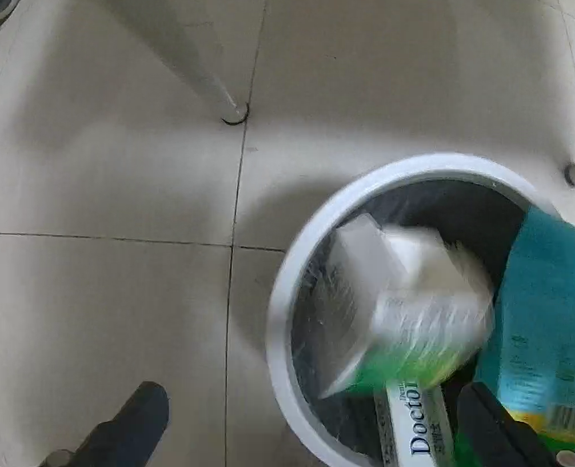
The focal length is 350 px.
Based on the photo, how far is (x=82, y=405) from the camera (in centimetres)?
48.4

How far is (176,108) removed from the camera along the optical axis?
48.5cm

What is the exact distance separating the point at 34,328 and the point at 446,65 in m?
0.816

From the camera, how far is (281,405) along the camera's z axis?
21.7cm

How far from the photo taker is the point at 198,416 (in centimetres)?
47.1

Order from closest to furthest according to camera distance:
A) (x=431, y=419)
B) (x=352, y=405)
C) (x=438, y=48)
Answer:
(x=431, y=419)
(x=352, y=405)
(x=438, y=48)

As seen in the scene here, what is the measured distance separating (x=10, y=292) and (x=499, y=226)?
29.17 inches

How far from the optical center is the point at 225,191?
1.562ft

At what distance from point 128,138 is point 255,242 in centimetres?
25.9

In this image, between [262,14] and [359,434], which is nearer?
[359,434]

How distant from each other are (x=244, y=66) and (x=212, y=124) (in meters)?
0.103

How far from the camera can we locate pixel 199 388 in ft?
1.548

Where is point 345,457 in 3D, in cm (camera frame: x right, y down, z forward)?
(4.0, 16.0, 21.3)

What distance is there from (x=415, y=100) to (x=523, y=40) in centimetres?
28.2

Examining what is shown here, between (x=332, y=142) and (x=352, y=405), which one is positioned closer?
(x=352, y=405)

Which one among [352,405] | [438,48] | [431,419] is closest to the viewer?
[431,419]

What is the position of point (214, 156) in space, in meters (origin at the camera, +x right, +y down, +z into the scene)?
(-0.103, -0.110, 0.479)

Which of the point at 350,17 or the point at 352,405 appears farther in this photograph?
the point at 350,17

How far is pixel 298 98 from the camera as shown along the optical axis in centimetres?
47.5

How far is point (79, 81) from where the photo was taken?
50.0 cm

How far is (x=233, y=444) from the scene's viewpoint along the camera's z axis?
46.7cm

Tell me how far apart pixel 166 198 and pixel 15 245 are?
330mm

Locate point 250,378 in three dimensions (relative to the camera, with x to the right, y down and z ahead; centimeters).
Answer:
(-5.5, 20.5, 46.8)
